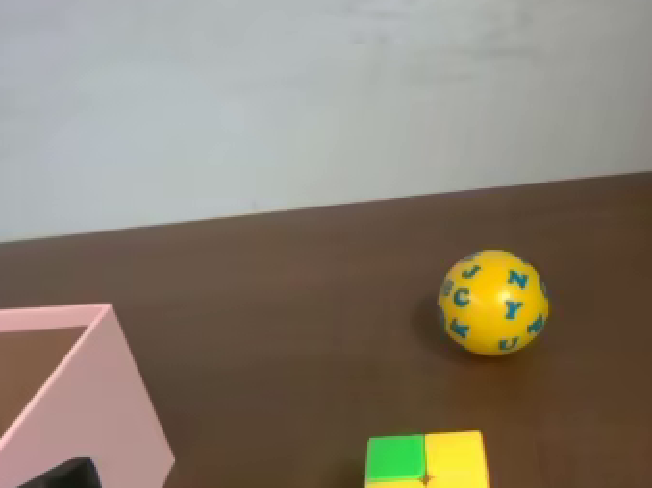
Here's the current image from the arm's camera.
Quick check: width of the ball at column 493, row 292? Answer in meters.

Roughly 0.063 m.

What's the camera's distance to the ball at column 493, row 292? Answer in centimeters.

Depth: 35.6 cm.

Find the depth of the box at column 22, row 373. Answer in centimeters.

Maybe 29.7 cm.

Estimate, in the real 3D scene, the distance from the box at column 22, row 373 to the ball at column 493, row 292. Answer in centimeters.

My estimate is 24.4 cm.

